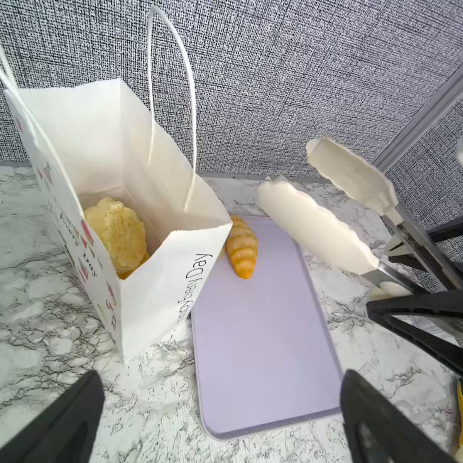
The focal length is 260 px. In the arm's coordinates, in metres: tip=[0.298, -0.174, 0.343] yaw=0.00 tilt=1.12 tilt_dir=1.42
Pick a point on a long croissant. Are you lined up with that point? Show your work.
Long croissant: pixel (240, 246)
Going straight down, the gripper lands at: (144, 425)
Gap right in the image ≈ 0.139 m
Gap up in the image ≈ 0.270 m
Image right, in the arm's axes = (cos(yaw), sin(yaw)) = (cos(0.00), sin(0.00)) = (1.000, 0.000)
Image up, in the arm's axes = (-sin(yaw), cos(yaw)) = (0.000, 1.000)
Move = gap right * image right + gap up * image up = 0.139 * (1.000, 0.000) + 0.270 * (0.000, 1.000) = (0.139, 0.270) m
Target = tip + move = (0.298, -0.174) + (0.139, 0.270) = (0.437, 0.096) m
Length of the move = sqrt(0.139^2 + 0.270^2) = 0.304 m
Lined up (within 0.02 m)? 0.304 >= 0.02, so no
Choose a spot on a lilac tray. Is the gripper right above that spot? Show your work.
Lilac tray: pixel (268, 372)
Going straight down, the gripper lands at: (144, 425)
Gap right in the image ≈ 0.193 m
Gap up in the image ≈ 0.069 m
Image right, in the arm's axes = (cos(yaw), sin(yaw)) = (cos(0.00), sin(0.00)) = (1.000, 0.000)
Image up, in the arm's axes = (-sin(yaw), cos(yaw)) = (0.000, 1.000)
Move = gap right * image right + gap up * image up = 0.193 * (1.000, 0.000) + 0.069 * (0.000, 1.000) = (0.193, 0.069) m
Target = tip + move = (0.298, -0.174) + (0.193, 0.069) = (0.491, -0.105) m
Length of the move = sqrt(0.193^2 + 0.069^2) = 0.205 m
Lined up (within 0.02 m)? 0.205 >= 0.02, so no
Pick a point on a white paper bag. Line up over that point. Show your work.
White paper bag: pixel (96, 143)
Going straight down, the gripper lands at: (144, 425)
Gap right in the image ≈ -0.117 m
Gap up in the image ≈ 0.272 m
Image right, in the arm's axes = (cos(yaw), sin(yaw)) = (cos(0.00), sin(0.00)) = (1.000, 0.000)
Image up, in the arm's axes = (-sin(yaw), cos(yaw)) = (0.000, 1.000)
Move = gap right * image right + gap up * image up = -0.117 * (1.000, 0.000) + 0.272 * (0.000, 1.000) = (-0.117, 0.272) m
Target = tip + move = (0.298, -0.174) + (-0.117, 0.272) = (0.181, 0.098) m
Length of the move = sqrt((-0.117)^2 + 0.272^2) = 0.296 m
Lined up before moving (within 0.02 m)? 0.296 >= 0.02, so no
